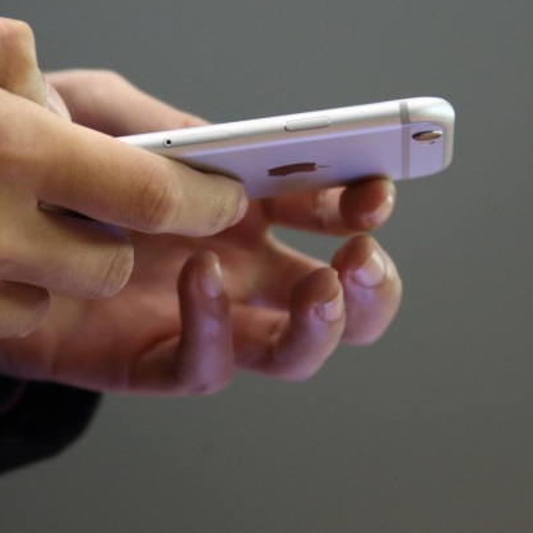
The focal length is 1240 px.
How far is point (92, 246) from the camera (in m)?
0.280
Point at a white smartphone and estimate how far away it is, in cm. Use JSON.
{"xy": [316, 144], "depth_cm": 28.9}
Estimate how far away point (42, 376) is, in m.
0.405
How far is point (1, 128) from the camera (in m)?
0.256
